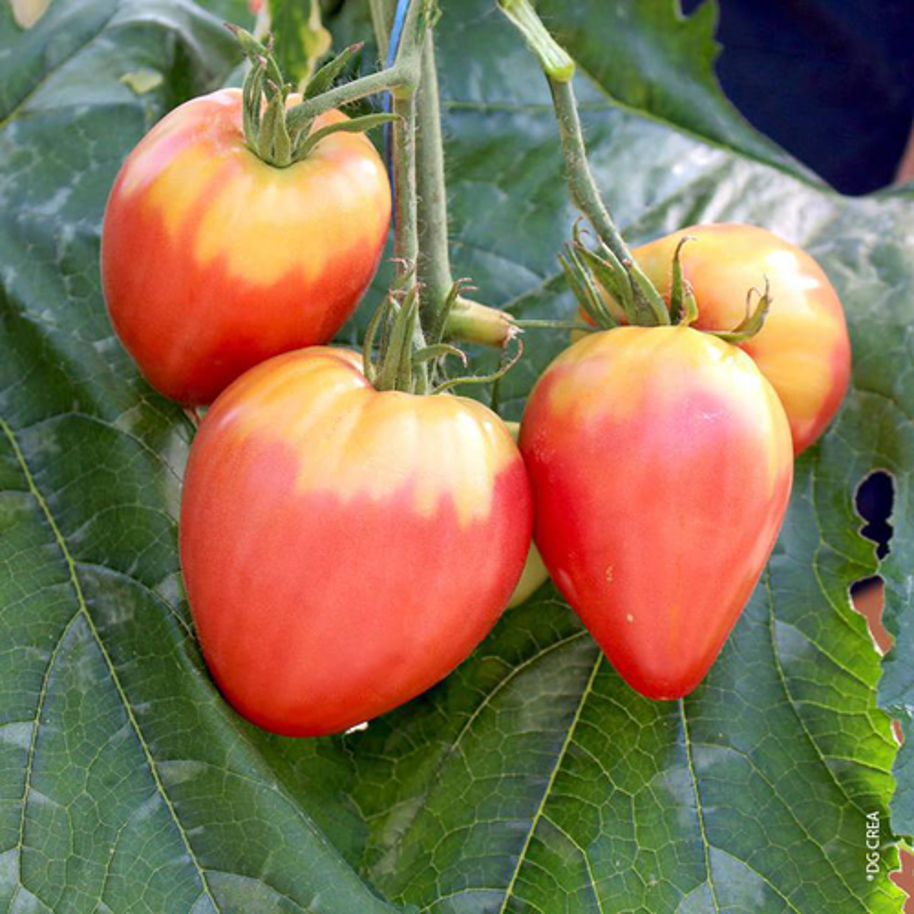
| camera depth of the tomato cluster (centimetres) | 46.2 |
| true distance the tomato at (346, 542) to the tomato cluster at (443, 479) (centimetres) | 2.8 |
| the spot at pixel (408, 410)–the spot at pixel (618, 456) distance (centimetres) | 5.3 |
